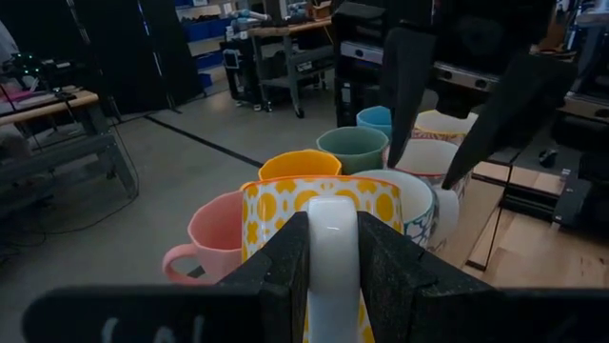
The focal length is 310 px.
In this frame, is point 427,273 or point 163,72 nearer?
point 427,273

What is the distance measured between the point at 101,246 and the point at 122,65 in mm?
3080

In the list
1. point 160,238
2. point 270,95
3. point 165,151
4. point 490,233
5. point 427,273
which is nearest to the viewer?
point 427,273

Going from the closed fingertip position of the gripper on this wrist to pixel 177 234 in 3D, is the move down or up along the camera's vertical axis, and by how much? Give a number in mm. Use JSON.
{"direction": "down", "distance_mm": 384}

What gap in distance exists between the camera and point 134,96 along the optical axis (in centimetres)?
433.4

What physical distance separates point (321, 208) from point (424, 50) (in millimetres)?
124

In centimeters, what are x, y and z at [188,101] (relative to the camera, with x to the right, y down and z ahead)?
(-190.5, -117.9, 497.2)

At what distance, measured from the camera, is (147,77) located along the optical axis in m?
4.381

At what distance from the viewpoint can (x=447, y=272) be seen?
64 mm

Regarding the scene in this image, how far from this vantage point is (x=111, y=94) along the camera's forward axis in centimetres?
413.1

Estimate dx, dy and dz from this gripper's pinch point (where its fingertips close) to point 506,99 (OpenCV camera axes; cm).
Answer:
(9.1, -5.7, 4.5)

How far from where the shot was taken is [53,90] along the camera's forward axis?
232.7 centimetres

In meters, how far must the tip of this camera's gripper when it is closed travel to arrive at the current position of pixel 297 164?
0.255

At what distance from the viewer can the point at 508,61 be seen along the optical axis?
0.179m

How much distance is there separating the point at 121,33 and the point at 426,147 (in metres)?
4.866

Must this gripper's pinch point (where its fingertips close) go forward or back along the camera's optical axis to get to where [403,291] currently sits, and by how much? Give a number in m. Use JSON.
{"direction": "back", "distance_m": 0.047}

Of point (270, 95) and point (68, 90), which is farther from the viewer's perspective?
point (270, 95)

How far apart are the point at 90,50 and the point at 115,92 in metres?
0.558

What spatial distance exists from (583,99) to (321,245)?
0.174 meters

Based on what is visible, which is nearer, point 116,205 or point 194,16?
point 116,205

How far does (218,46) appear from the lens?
5.418m

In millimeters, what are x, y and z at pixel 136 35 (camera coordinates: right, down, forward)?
(-2320, -1890, 4164)

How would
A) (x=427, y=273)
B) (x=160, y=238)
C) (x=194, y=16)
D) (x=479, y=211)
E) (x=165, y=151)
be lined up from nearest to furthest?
(x=427, y=273) < (x=479, y=211) < (x=160, y=238) < (x=165, y=151) < (x=194, y=16)

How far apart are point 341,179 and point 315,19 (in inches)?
175.16

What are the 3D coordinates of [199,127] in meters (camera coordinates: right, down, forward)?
(-1.356, -0.596, 3.889)

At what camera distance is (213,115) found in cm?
426.7

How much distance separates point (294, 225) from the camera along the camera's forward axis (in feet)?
0.303
